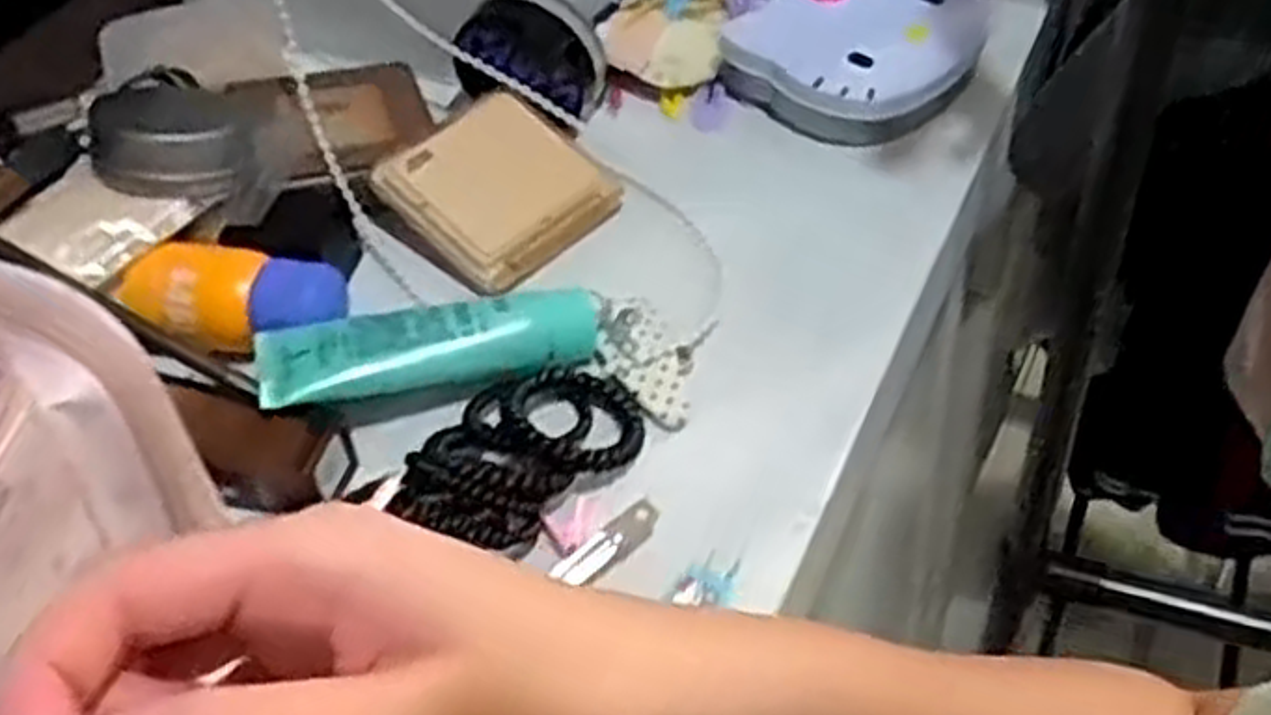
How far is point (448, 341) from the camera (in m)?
0.45
